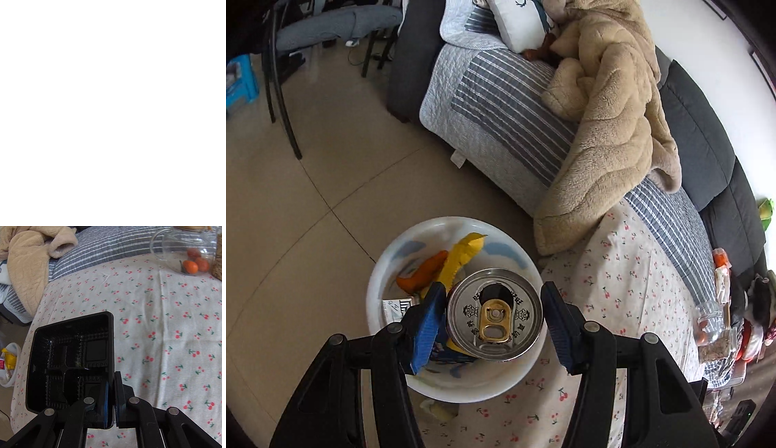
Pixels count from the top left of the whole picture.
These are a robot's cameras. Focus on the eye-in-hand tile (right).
How far is the white trash bin at (387, 262) from me, looking through this camera?
(a) 9 cm
(b) 5 cm
(c) 17 cm
(c) 17 cm
Is the red drink can at (495, 314) or the striped sofa cover at (501, 114) the nearer one?
(a) the red drink can
(b) the striped sofa cover
(a) the red drink can
Give the 3D distance separating the striped sofa cover at (501, 114) and pixel (532, 350).
(a) 45 cm
(b) 10 cm
(c) 17 cm
(d) 28 cm
(a) 45 cm
the camera and the beige fleece blanket at (611, 121) less than 20 cm apart?
(a) No
(b) Yes
(a) No
Please tell me the depth of pixel (599, 202) as seen from the camera.
(a) 113 cm
(b) 60 cm
(c) 32 cm
(d) 210 cm
(c) 32 cm
hey which is further back, pixel (448, 57) or pixel (473, 174)
(a) pixel (473, 174)
(b) pixel (448, 57)
(a) pixel (473, 174)
How far does the camera sit from pixel (532, 350)?
(a) 20 cm
(b) 55 cm
(c) 33 cm
(a) 20 cm
